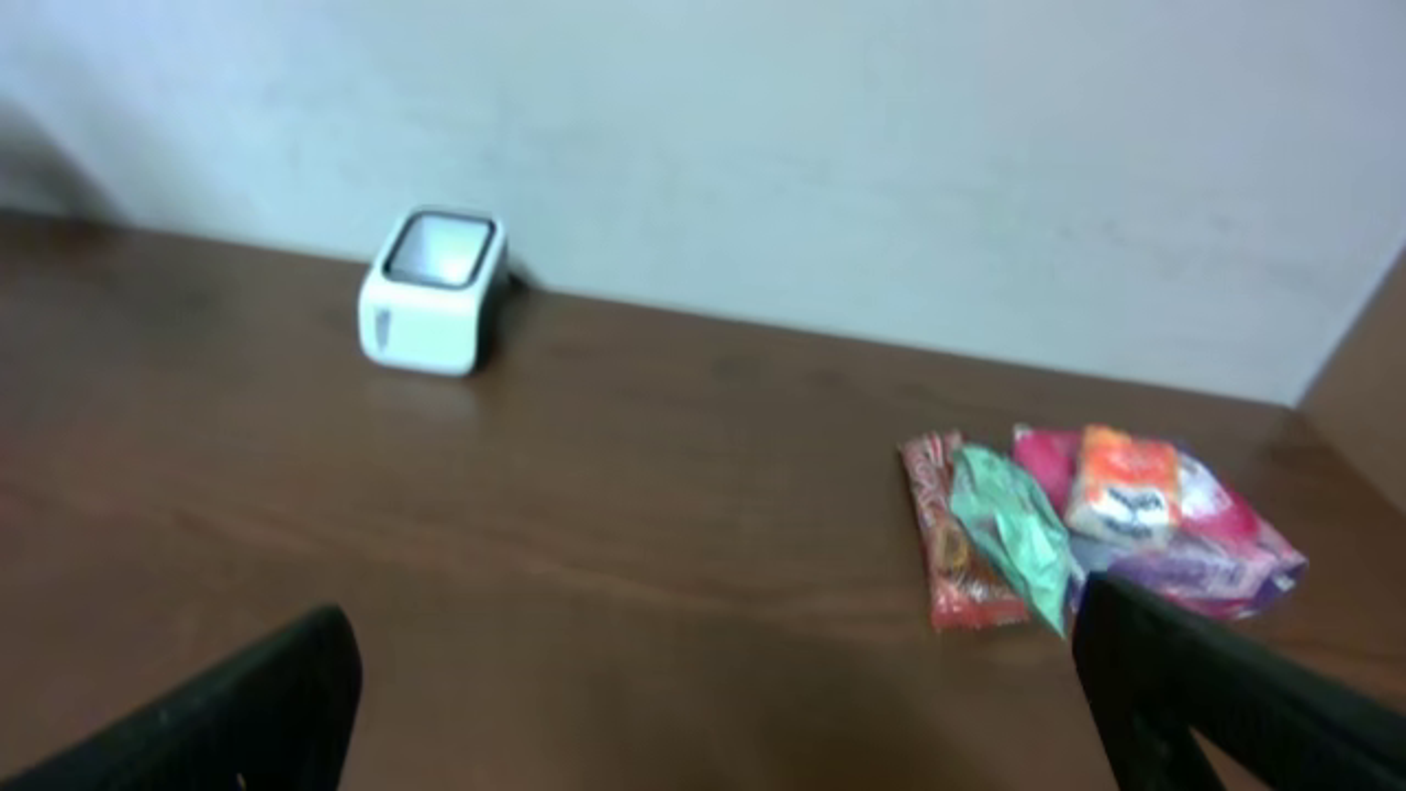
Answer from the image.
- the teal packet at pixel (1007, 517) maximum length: 10.7 cm
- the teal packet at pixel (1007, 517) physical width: 4.8 cm
